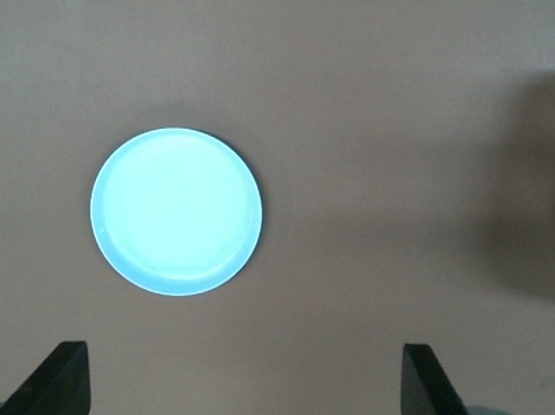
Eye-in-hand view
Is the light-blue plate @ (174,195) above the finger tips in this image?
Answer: yes
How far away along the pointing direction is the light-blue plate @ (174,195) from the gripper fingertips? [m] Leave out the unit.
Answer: 0.425
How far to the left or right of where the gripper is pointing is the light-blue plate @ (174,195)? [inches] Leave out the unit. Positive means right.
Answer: -4.1
